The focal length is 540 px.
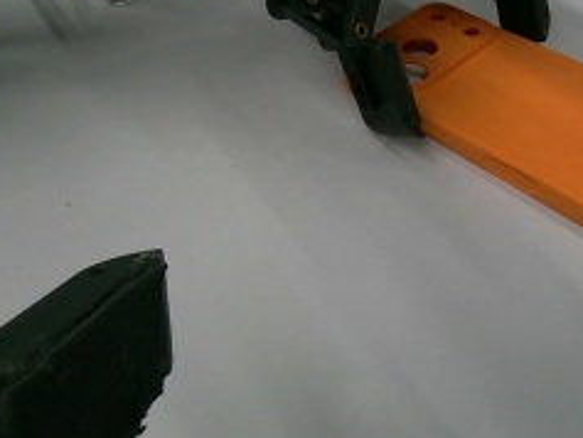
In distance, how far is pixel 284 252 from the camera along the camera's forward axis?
7.72 inches

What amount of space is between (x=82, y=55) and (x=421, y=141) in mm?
190

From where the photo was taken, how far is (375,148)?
223 millimetres

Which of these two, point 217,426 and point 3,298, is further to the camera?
point 3,298

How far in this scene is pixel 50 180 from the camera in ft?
0.793

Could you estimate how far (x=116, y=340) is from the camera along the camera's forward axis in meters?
0.080

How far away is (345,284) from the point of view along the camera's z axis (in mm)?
183

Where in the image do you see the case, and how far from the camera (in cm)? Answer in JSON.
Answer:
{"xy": [574, 136], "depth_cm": 19.3}

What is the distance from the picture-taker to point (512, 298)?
16.7 centimetres

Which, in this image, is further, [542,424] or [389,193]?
[389,193]

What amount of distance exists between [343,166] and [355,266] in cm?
5.0

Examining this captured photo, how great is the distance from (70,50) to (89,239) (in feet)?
0.459

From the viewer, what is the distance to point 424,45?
0.246 m

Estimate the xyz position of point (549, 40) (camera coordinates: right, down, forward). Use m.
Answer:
(0.130, -0.091, 0.254)

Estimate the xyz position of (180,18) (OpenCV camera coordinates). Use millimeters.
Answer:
(-60, -113, 315)

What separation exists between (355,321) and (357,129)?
0.308 feet

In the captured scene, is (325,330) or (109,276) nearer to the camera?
(109,276)

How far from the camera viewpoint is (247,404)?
6.39 inches
